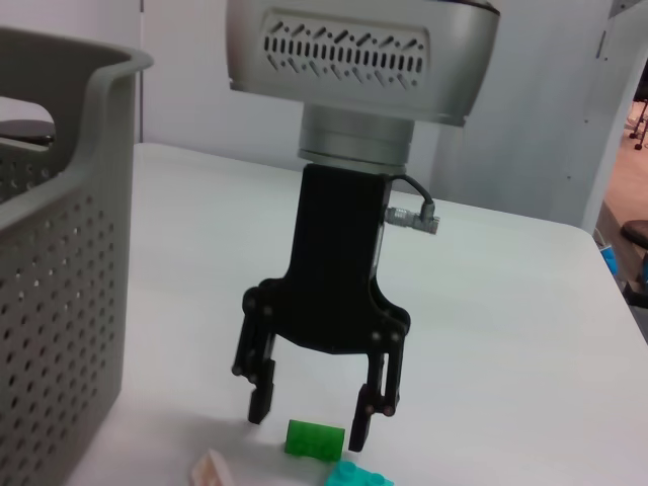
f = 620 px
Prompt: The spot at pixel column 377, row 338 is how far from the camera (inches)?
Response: Roughly 11.6in.

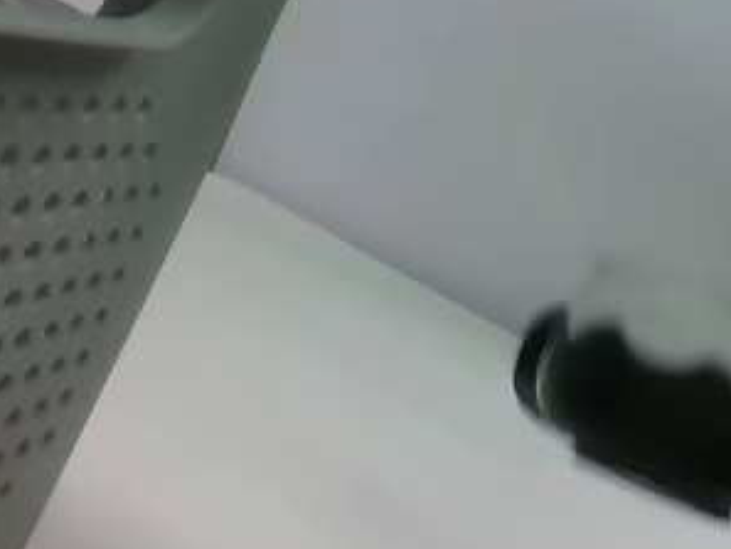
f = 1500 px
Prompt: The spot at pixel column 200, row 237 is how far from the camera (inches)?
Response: Roughly 30.0in.

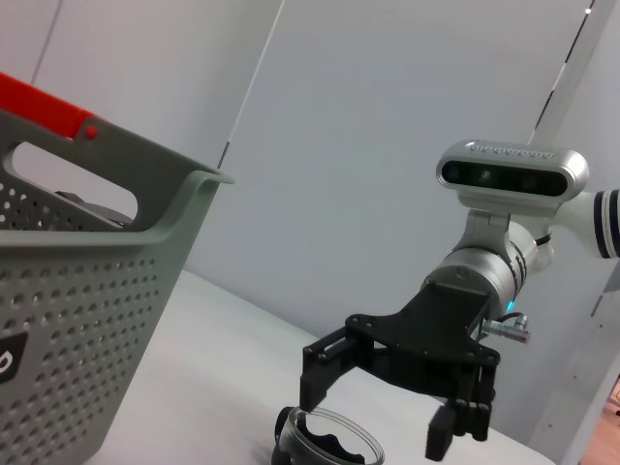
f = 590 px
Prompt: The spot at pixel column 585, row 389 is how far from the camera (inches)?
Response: Roughly 49.2in.

